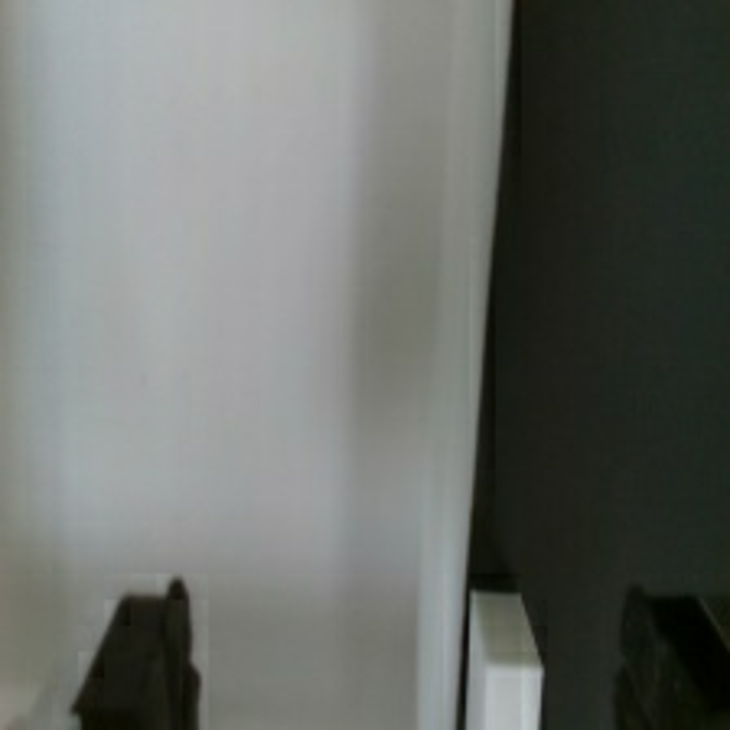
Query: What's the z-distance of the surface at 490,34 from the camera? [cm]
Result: 18.7 cm
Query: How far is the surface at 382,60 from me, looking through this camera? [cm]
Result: 18.8 cm
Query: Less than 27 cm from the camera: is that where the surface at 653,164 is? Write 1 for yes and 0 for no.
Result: 1
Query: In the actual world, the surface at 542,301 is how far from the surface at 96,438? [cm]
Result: 18.1 cm
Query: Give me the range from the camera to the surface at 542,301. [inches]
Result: 7.9 in
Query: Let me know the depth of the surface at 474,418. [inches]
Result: 8.2 in
